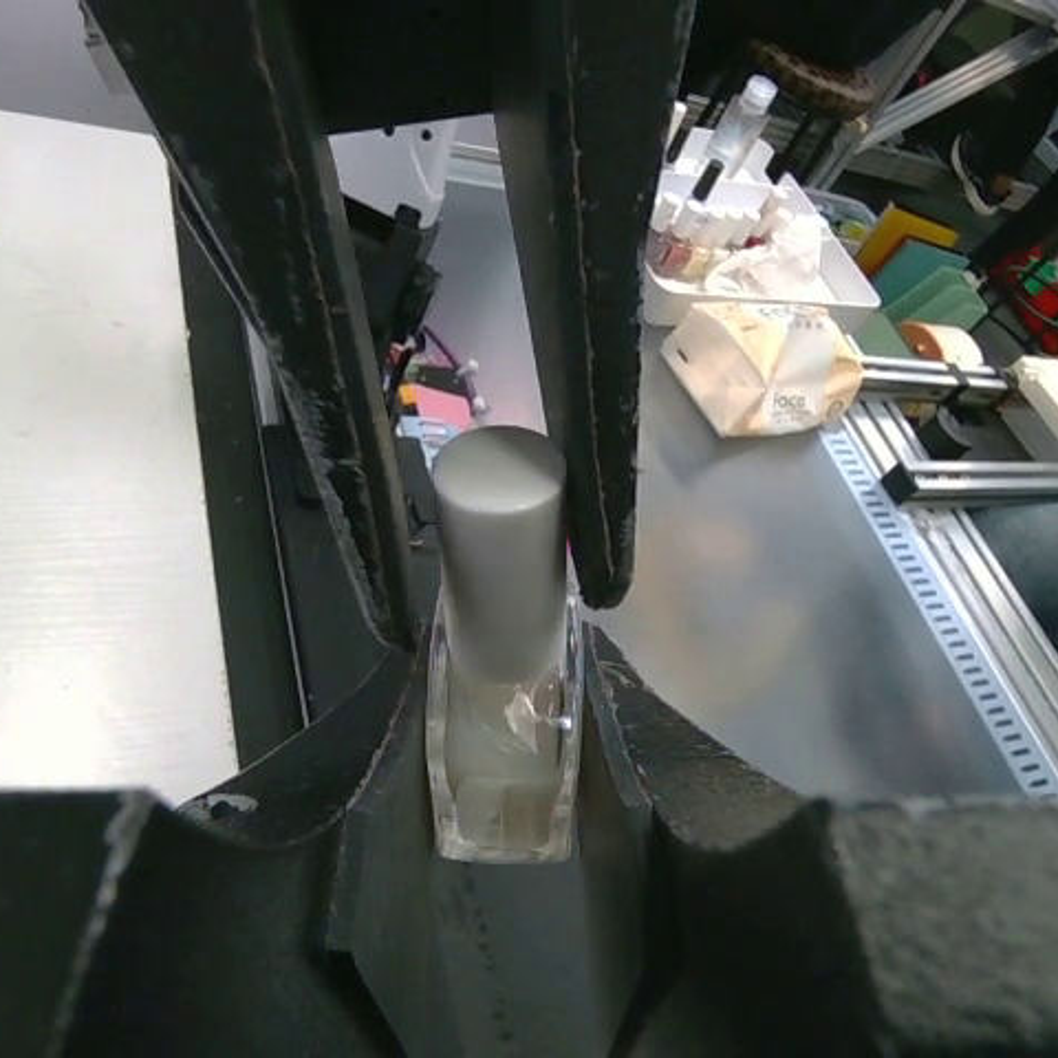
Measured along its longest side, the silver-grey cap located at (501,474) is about 3.2cm.
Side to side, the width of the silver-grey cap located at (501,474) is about 1.4cm.
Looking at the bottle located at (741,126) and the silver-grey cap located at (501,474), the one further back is the bottle.
